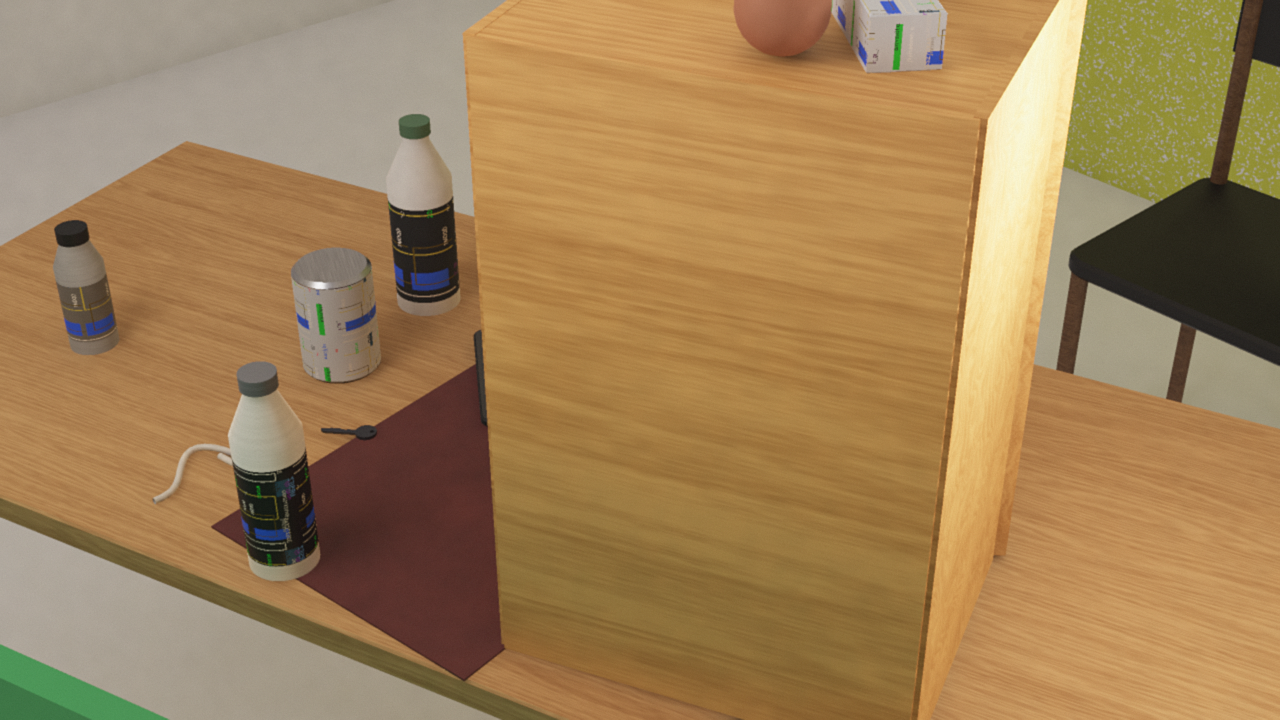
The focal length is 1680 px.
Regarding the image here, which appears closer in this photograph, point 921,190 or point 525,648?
point 921,190

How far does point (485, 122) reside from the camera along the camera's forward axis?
103.9 centimetres

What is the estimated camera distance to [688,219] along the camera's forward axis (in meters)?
1.015

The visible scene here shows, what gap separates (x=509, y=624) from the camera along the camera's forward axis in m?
1.263

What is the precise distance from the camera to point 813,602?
1.131 m

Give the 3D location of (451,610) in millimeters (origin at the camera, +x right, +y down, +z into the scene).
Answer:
(-147, 196, 1315)

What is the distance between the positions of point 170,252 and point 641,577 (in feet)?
2.766

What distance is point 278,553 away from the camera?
133.0 cm

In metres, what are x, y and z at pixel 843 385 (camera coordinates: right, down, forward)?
(0.125, 0.016, 1.032)

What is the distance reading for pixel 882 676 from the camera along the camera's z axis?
3.740 ft

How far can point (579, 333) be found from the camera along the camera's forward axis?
1.094 m

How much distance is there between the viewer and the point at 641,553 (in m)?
1.171

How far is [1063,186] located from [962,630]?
2680 millimetres

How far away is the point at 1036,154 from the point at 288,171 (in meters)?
1.093

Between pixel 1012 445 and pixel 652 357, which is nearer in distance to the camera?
pixel 652 357

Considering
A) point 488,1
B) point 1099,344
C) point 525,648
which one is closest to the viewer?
point 525,648

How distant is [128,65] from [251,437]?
10.797ft

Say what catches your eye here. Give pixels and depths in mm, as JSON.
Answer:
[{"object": "bottle", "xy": [422, 223], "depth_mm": 1635}]
